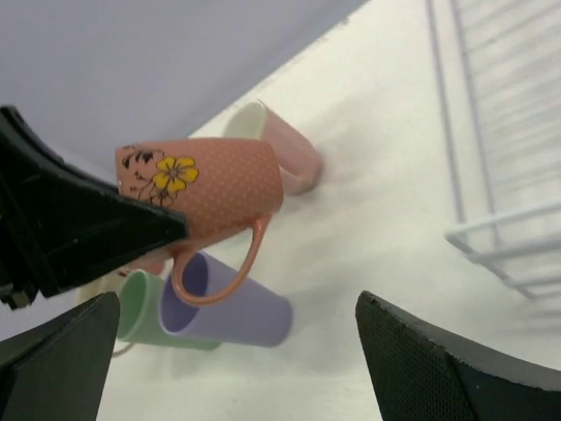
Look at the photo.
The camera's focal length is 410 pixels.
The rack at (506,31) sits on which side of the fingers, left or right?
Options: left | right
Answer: right
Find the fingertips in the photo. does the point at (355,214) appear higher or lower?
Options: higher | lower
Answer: higher
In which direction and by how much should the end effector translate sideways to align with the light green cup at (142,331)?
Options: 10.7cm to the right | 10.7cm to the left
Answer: 10.7cm to the left
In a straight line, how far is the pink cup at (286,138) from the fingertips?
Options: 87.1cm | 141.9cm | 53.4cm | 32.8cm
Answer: 32.8cm
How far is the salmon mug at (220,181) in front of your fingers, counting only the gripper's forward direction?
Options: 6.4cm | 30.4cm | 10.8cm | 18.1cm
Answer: 10.8cm
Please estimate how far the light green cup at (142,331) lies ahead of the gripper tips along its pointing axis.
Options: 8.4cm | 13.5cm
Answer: 13.5cm
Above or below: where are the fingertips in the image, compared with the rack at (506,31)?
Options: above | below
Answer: below
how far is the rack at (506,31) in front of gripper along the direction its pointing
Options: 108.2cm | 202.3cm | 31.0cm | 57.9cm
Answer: 31.0cm
